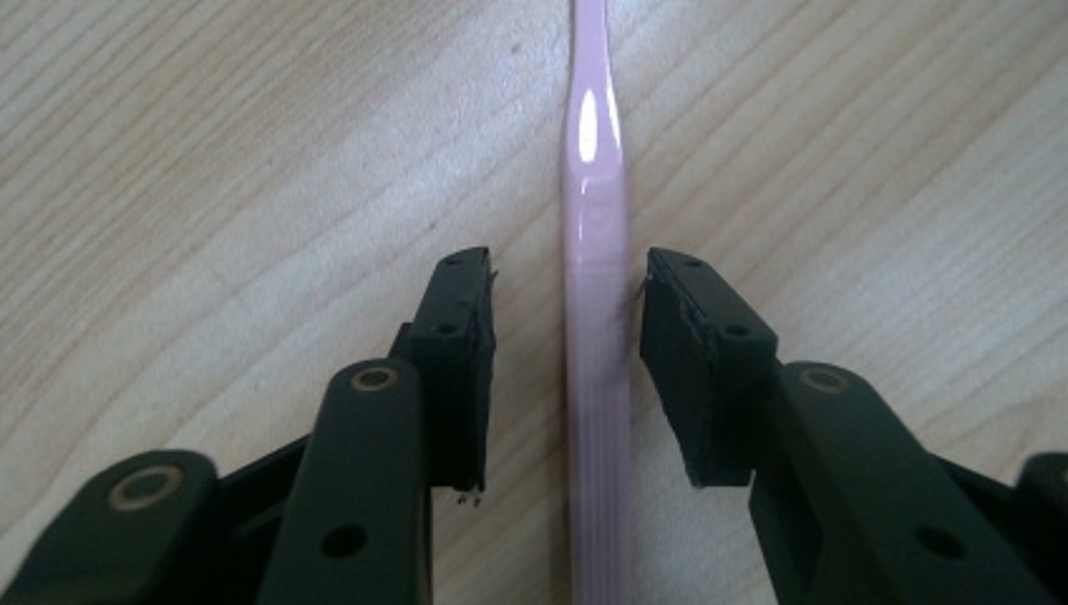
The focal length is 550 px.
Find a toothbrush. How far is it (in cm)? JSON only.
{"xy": [595, 170], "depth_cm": 11.2}
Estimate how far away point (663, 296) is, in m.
0.090
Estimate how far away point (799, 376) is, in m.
0.073
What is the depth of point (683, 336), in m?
0.083
